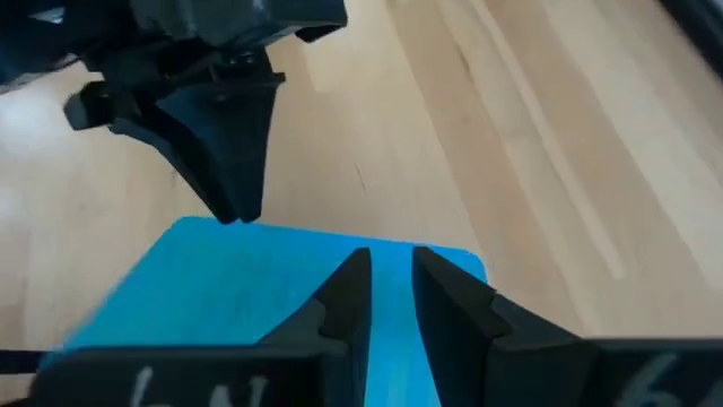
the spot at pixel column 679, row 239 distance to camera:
10.6 inches
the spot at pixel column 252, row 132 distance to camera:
7.5 inches
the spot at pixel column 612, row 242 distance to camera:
10.7 inches
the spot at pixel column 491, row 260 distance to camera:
11.0 inches
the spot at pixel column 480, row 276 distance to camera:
10.6 inches
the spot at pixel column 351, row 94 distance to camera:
13.7 inches
